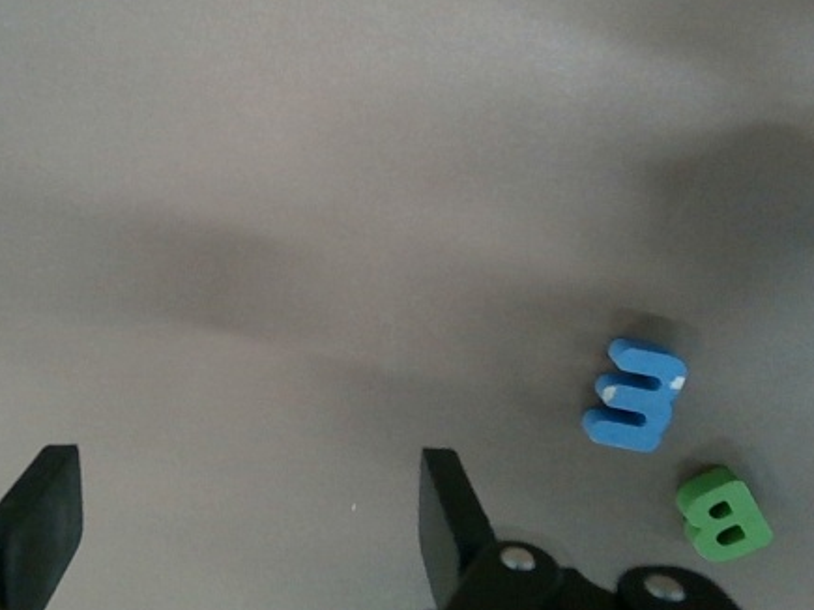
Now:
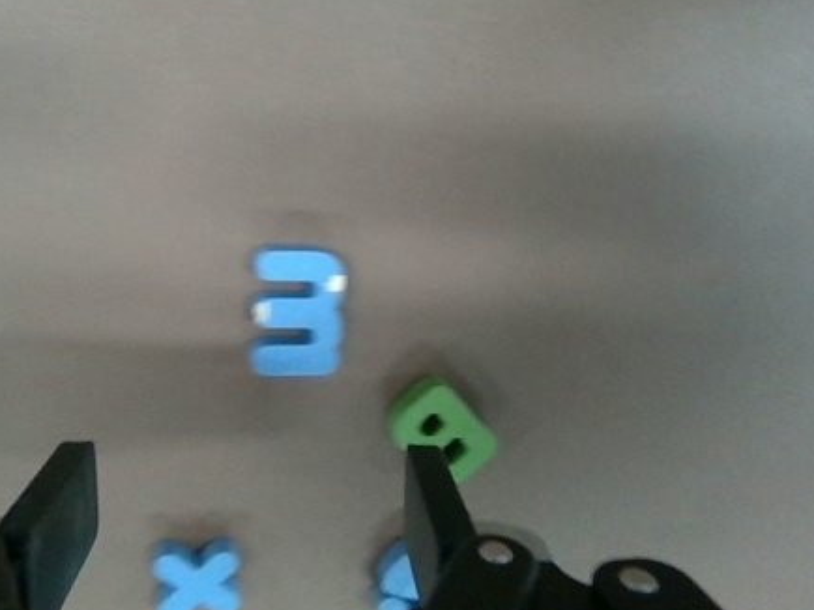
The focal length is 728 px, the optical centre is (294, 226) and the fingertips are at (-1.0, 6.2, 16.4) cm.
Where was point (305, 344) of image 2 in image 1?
[635, 425]
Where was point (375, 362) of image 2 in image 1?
[683, 447]
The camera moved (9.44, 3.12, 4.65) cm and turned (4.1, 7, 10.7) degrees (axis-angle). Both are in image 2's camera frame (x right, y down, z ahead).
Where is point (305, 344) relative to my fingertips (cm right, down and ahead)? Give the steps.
Same point in image 1: (635, 425)
Lens distortion: small
With the camera's turn undone = (635, 425) rotated by (-4.1, -7, -10.7) degrees = (572, 413)
Parallax in x = 572 − 305 = 267 px
Pixels from centre = 572 − 294 = 278 px
Depth = (focal length × move right − pixels from centre × move ahead) / parallax = (728 × 9.44 − 278 × 4.65) / 267 = (6872.32 − 1292.7) / 267 = 5579.62 / 267 = 20.9 cm
Right of the camera = (x − centre x) × depth / focal length = (305 − 294) × 20.9 / 728 = 0.3 cm
Down from the camera = (y − centre y) × depth / focal length = (344 − 226) × 20.9 / 728 = 3.4 cm
Offset = (right, down, depth) − fingertips = (0.3, 3.4, 20.9) − (-1.0, 6.2, 16.4) = (1.3, -2.8, 4.5) cm
Is that point where the fingertips would close? no
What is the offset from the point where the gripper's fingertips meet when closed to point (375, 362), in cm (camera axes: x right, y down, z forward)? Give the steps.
Same point in image 1: (683, 447)
Lens distortion: small
With the camera's turn undone = (683, 447) rotated by (-4.1, -7, -10.7) degrees = (619, 424)
Parallax in x = 619 − 375 = 244 px
Pixels from centre = 619 − 294 = 325 px
Depth = (focal length × move right − pixels from centre × move ahead) / parallax = (728 × 9.44 − 325 × 4.65) / 244 = (6872.32 − 1511.25) / 244 = 5361.07 / 244 = 22.0 cm
Right of the camera = (x − centre x) × depth / focal length = (375 − 294) × 22.0 / 728 = 2.4 cm
Down from the camera = (y − centre y) × depth / focal length = (362 − 226) × 22.0 / 728 = 4.1 cm
Offset = (right, down, depth) − fingertips = (2.4, 4.1, 22.0) − (-1.0, 6.2, 16.4) = (3.4, -2.1, 5.6) cm
Is that point where the fingertips would close? no
